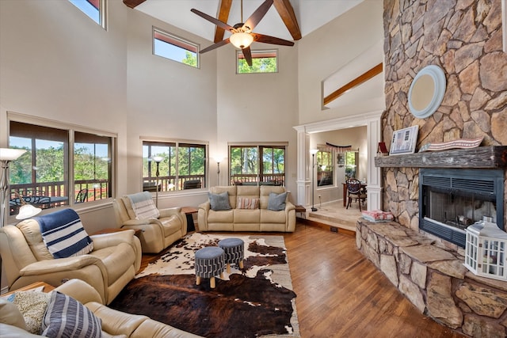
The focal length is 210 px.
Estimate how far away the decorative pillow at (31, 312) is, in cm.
118.7
